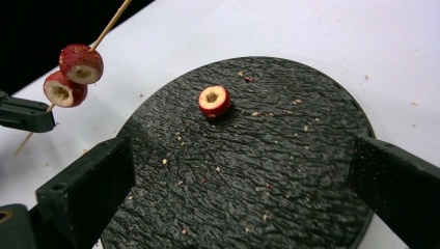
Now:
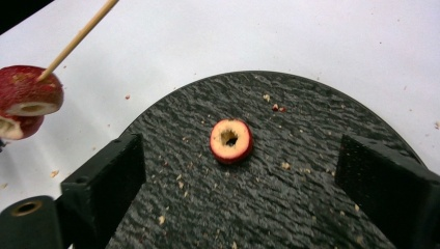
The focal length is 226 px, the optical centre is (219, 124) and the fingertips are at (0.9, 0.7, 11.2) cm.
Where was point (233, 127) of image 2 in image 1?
[214, 90]
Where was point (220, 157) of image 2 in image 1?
[206, 109]
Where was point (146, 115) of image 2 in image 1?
[154, 96]
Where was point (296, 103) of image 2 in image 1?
[261, 74]
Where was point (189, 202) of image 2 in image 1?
[185, 149]
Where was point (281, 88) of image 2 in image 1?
[250, 66]
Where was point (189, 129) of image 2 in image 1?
[185, 101]
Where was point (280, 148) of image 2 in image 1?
[252, 105]
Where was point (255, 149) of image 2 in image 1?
[234, 109]
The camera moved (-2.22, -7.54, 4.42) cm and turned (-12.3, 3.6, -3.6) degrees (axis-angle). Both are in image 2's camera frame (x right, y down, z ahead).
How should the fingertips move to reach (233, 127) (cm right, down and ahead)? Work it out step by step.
In image 1: (214, 90)
Lens distortion: small
With the camera's turn undone = (214, 90) rotated by (12.3, -3.6, 3.6) degrees = (203, 37)
Shift in y = 37 − 127 = -90 px
Pixels from centre = 37 − 124 = -87 px
Depth = (focal length × move down − pixels from centre × move ahead) ÷ shift = (226 × (-7.54) − (-87) × 4.42) ÷ (-90) = (-1704.04 − (-384.54)) ÷ (-90) = -1319.5 ÷ (-90) = 14.7 cm
Right of the camera = (x − centre x) × depth ÷ focal length = (233 − 219) × 14.7 ÷ 226 = 0.9 cm
Down from the camera = (y − centre y) × depth ÷ focal length = (127 − 124) × 14.7 ÷ 226 = 0.2 cm
From the fingertips = (right, down, depth) − fingertips = (0.9, 0.2, 14.7) − (0.9, 0.7, 11.2) = (0.0, -0.5, 3.5) cm
If I closed now, would that point be between the fingertips? no
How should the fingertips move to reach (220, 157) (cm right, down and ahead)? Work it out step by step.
In image 1: (206, 109)
Lens distortion: small
With the camera's turn undone = (206, 109) rotated by (12.3, -3.6, 3.6) degrees = (193, 57)
Shift in y = 57 − 157 = -100 px
Pixels from centre = 57 − 124 = -67 px
Depth = (focal length × move down − pixels from centre × move ahead) ÷ shift = (226 × (-7.54) − (-67) × 4.42) ÷ (-100) = (-1704.04 − (-296.14)) ÷ (-100) = -1407.9 ÷ (-100) = 14.1 cm
Right of the camera = (x − centre x) × depth ÷ focal length = (220 − 219) × 14.1 ÷ 226 = 0.1 cm
Down from the camera = (y − centre y) × depth ÷ focal length = (157 − 124) × 14.1 ÷ 226 = 2.1 cm
From the fingertips = (right, down, depth) − fingertips = (0.1, 2.1, 14.1) − (0.9, 0.7, 11.2) = (-0.8, 1.4, 2.9) cm
If I closed now, would that point be between the fingertips? no
